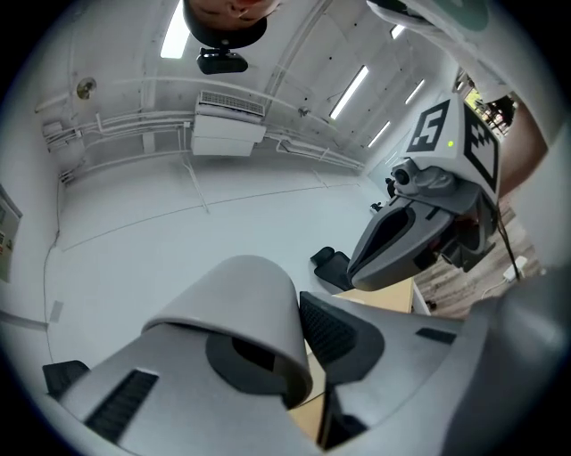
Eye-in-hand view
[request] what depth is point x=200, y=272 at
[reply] 97.3 centimetres
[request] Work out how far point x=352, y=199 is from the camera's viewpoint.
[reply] 328.6 centimetres
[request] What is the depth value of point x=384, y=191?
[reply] 467.8 centimetres
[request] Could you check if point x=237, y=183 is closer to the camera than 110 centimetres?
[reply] No
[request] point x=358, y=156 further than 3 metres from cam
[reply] Yes
